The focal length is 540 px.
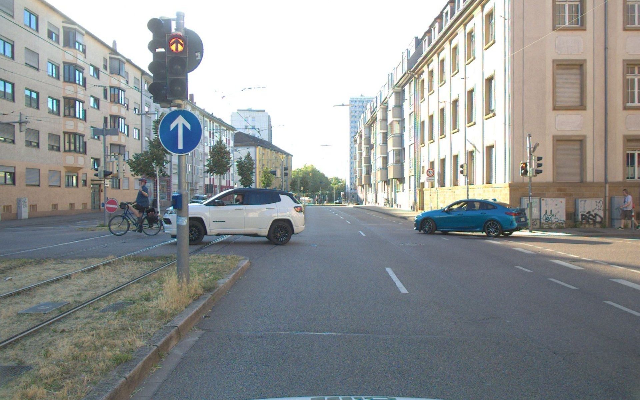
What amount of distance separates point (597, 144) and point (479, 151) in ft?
20.3

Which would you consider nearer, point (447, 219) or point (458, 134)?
point (447, 219)

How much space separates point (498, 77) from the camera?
2662cm

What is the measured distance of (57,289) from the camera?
28.3 feet

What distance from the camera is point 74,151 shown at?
149 feet

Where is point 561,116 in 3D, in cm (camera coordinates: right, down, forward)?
(1107, -359, 2522)

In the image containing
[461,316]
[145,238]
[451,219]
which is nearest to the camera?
[461,316]

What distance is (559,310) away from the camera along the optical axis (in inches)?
293

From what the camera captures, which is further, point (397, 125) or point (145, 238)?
point (397, 125)

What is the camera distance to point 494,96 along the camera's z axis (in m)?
27.3

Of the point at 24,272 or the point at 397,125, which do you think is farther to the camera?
the point at 397,125

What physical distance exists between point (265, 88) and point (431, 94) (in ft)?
68.6

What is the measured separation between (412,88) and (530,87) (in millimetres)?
24186

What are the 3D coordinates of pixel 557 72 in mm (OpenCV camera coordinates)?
(10926, -5587, 25367)

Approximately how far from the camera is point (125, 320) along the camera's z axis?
630cm

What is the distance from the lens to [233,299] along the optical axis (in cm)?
790

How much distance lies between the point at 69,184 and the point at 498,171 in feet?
118

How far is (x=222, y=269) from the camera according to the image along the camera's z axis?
9931 millimetres

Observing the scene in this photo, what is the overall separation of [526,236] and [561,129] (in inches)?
277

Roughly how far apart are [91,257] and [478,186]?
21.9m

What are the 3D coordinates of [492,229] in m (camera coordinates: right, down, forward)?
(6.42, 1.19, 20.61)

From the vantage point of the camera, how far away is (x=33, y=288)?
8.47m

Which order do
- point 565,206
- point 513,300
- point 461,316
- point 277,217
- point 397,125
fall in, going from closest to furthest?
point 461,316
point 513,300
point 277,217
point 565,206
point 397,125
